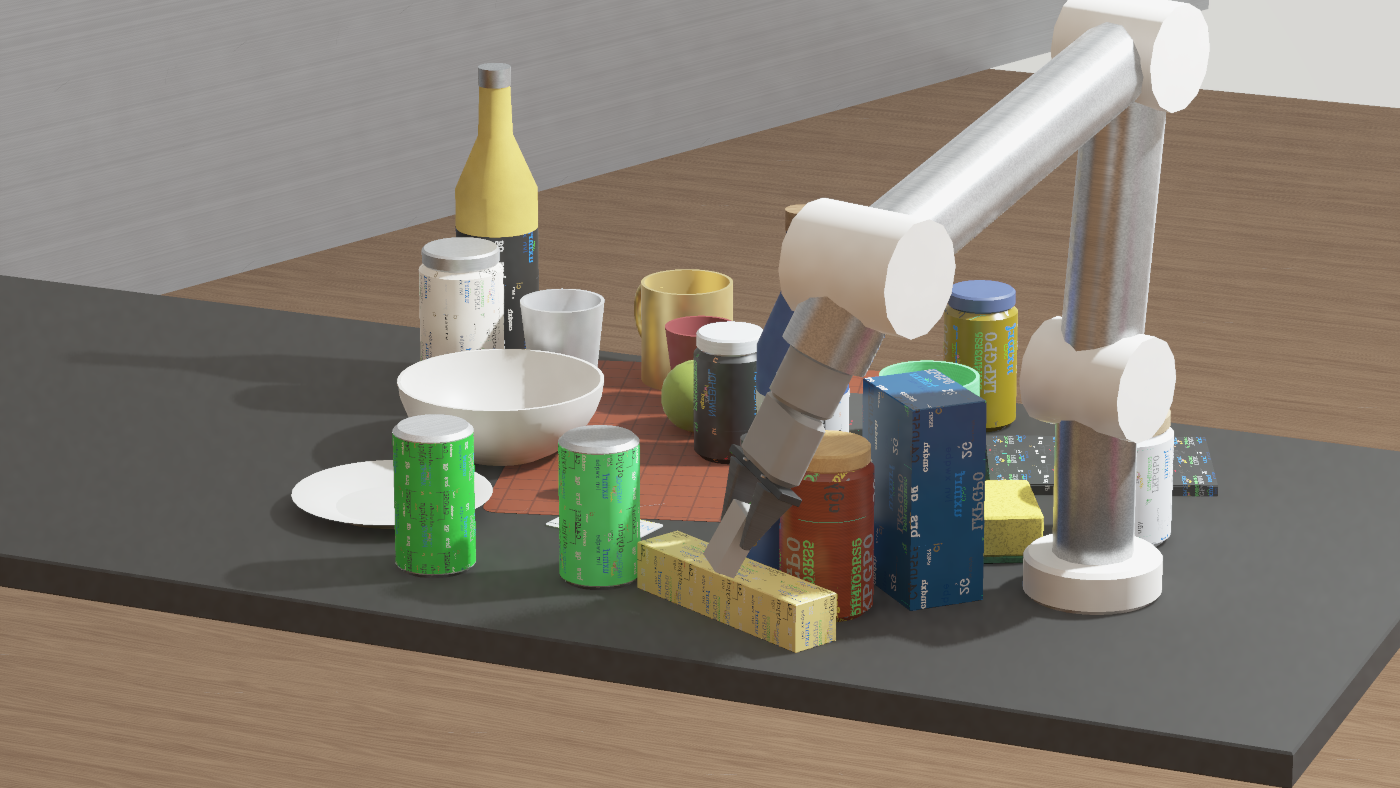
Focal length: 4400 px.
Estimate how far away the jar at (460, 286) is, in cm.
405.3
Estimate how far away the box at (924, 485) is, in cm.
355.0
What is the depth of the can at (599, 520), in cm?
356.8
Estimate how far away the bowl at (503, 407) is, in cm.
385.0
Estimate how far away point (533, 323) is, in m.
3.966
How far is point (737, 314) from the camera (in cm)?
696.6
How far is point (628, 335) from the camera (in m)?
6.858
